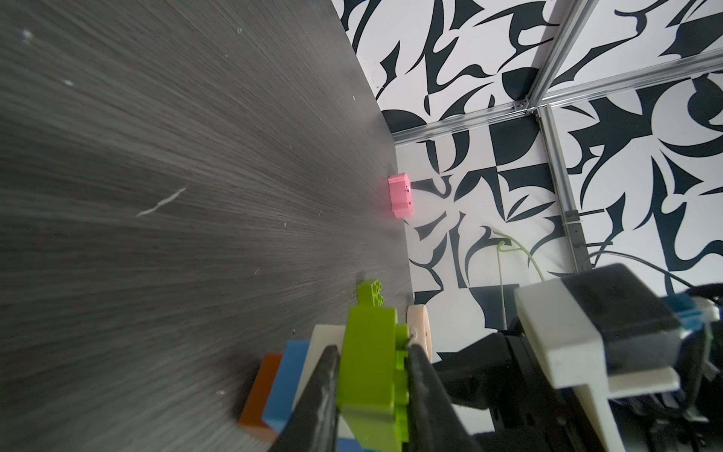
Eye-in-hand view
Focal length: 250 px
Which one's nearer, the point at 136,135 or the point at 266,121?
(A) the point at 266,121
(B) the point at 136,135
(B) the point at 136,135
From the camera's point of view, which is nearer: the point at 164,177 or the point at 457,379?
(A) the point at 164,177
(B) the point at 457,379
(A) the point at 164,177
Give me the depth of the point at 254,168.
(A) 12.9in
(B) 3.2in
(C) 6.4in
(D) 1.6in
(C) 6.4in
